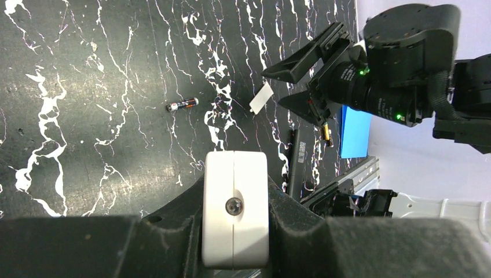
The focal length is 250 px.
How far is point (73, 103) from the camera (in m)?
0.252
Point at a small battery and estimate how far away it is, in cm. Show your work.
Position in the image: (190, 102)
Endpoints: (167, 107), (198, 101)
Span in pixels = sqrt((198 - 167)^2 + (107 - 101)^2) = 32 px
Actual span: about 4.3 cm
Depth = focal length * actual span / span in pixels = 250 * 4.3 / 32 = 33.6 cm
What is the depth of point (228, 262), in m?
0.077
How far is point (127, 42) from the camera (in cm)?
28.6
